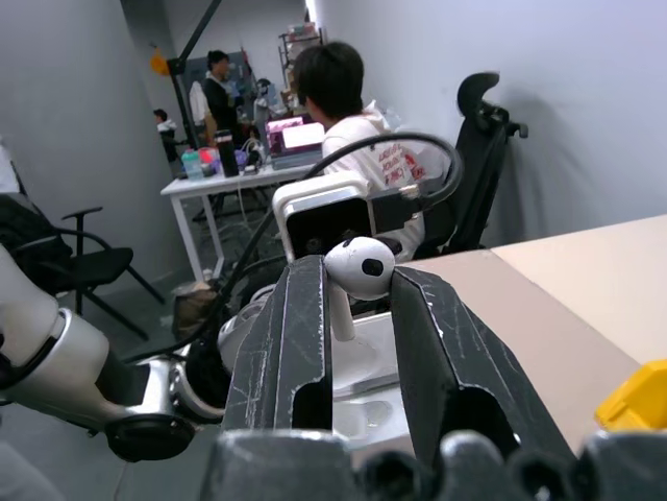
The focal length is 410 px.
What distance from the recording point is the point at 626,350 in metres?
0.426

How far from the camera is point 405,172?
1162 mm

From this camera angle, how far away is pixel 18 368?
0.249m

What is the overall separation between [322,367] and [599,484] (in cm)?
3.6

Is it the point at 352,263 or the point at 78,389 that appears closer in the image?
the point at 352,263

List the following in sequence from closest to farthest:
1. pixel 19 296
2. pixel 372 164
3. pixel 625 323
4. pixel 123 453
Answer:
pixel 19 296 < pixel 123 453 < pixel 625 323 < pixel 372 164

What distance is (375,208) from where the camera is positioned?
204mm

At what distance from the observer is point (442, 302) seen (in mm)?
76

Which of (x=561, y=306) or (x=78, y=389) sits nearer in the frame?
(x=78, y=389)

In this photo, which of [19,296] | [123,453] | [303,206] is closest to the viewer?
[303,206]

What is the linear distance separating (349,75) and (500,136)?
47.8 cm

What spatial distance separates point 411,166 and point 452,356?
116.4cm

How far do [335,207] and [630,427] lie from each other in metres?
0.291

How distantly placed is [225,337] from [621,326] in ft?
1.451

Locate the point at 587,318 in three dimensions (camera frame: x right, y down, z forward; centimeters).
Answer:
(30.8, 8.5, 48.6)

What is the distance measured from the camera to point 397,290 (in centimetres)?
9.3

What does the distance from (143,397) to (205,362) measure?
0.058 meters

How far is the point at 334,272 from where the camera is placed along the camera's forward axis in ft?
0.333

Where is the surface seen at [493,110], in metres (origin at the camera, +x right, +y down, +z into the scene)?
(0.493, -0.412, 1.227)

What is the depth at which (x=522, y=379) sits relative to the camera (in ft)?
0.207

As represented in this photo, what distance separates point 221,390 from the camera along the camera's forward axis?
0.302 m

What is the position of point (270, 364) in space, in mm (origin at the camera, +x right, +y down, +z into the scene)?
(-9, 18, 63)
